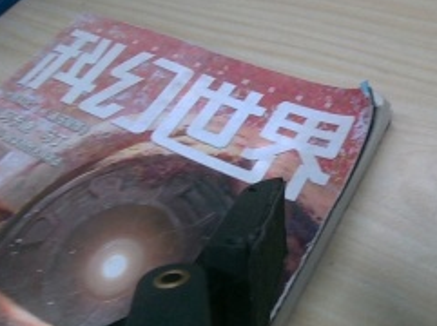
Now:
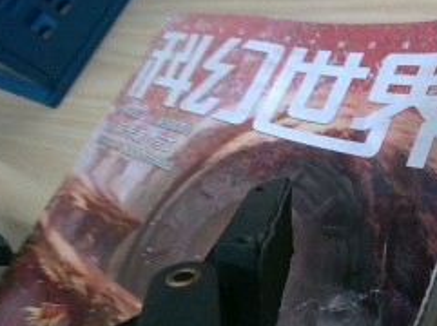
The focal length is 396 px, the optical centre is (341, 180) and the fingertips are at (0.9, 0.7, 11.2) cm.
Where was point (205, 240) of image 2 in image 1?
[84, 237]
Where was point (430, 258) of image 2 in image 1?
[287, 272]
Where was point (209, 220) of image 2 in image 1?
[91, 218]
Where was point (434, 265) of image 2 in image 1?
[289, 278]
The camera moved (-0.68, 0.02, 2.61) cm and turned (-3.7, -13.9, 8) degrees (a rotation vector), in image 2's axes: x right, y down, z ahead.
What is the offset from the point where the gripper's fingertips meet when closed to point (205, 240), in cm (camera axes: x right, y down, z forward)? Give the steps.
Same point in image 1: (84, 237)
Lens distortion: small
Without the rotation = (84, 237) rotated by (3.7, 13.9, -8) degrees = (212, 231)
Shift in y = 231 − 240 = -9 px, too small to triangulate
Estimated depth ≈ 13.7 cm
Right of the camera = (x − centre x) × depth ÷ focal length = (205 − 341) × 13.7 ÷ 396 = -4.7 cm
Down from the camera = (y − centre y) × depth ÷ focal length = (240 − 180) × 13.7 ÷ 396 = 2.1 cm
From the fingertips = (right, down, depth) − fingertips = (-4.7, 2.1, 13.7) − (0.9, 0.7, 11.2) = (-5.6, 1.4, 2.5) cm
Between the fingers? no
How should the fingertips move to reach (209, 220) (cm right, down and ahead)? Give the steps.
Same point in image 1: (91, 218)
Lens distortion: small
Without the rotation = (91, 218) rotated by (3.7, 13.9, -8) degrees = (215, 214)
Shift in x = 215 − 209 = 6 px, too small to triangulate
Estimated depth ≈ 14.6 cm
Right of the camera = (x − centre x) × depth ÷ focal length = (209 − 341) × 14.6 ÷ 396 = -4.9 cm
Down from the camera = (y − centre y) × depth ÷ focal length = (220 − 180) × 14.6 ÷ 396 = 1.5 cm
From the fingertips = (right, down, depth) − fingertips = (-4.9, 1.5, 14.6) − (0.9, 0.7, 11.2) = (-5.8, 0.8, 3.4) cm
Between the fingers? no
